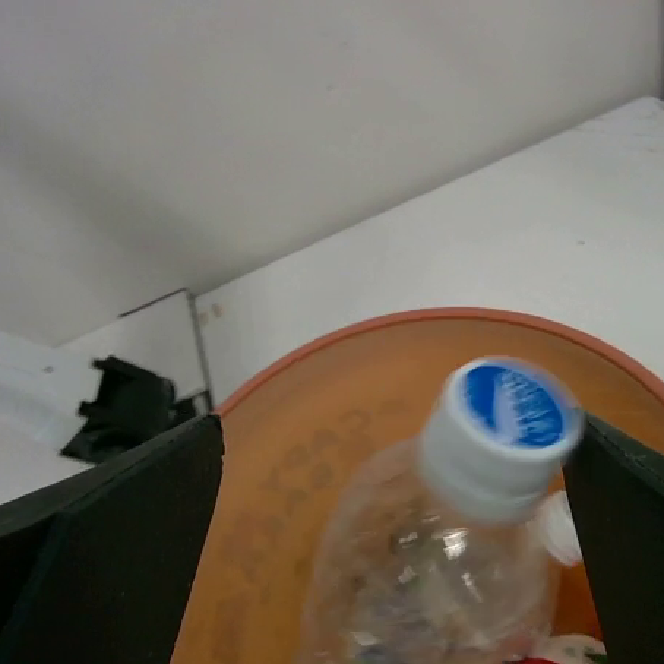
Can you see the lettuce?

no

